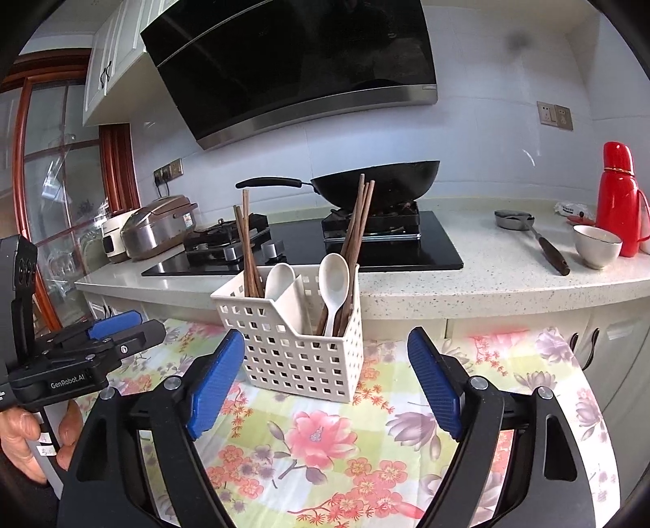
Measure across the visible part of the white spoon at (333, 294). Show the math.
Real span: about 2.8 cm
Opposite edges: (321, 294), (347, 294)
Apparent span = 347 - 321 = 26 px
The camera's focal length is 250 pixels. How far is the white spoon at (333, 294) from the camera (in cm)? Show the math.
Depth = focal length * real span / apparent span = 250 * 2.8 / 26 = 26.9 cm
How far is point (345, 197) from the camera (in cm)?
48.8
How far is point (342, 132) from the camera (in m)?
0.785
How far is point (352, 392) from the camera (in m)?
0.262
